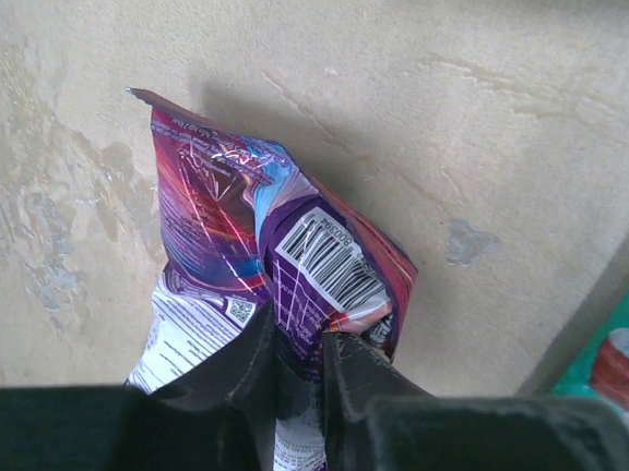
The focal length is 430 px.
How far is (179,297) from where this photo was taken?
0.143 metres

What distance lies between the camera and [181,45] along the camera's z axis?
0.166 metres

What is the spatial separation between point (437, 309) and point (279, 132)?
0.089 m

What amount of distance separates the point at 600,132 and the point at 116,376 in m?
0.252

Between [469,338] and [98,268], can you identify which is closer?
[469,338]

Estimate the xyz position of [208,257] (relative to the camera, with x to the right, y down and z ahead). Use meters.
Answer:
(-0.033, 0.007, 0.135)

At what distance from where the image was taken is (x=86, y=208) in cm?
21.0

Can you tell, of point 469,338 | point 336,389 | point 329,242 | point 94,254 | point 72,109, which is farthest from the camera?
point 94,254

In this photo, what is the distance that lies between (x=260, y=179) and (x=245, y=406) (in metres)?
0.070

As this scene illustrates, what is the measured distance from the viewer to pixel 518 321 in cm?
14.6

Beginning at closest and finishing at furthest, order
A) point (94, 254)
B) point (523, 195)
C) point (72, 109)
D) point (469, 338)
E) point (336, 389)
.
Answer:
point (336, 389), point (523, 195), point (469, 338), point (72, 109), point (94, 254)

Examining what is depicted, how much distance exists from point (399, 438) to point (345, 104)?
13.2 centimetres

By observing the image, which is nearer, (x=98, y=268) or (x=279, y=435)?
(x=279, y=435)

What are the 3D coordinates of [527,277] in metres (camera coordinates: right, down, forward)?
(0.072, 0.014, 0.141)

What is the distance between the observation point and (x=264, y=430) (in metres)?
0.088

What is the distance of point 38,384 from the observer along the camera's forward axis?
0.885 feet

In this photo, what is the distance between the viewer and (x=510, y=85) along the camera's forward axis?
12.8cm

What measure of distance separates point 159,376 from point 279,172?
0.083 m

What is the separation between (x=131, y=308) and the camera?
0.217m

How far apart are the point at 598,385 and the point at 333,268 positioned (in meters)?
0.090

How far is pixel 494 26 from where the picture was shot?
0.410 feet

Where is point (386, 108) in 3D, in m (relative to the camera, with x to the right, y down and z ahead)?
(0.024, -0.043, 0.144)
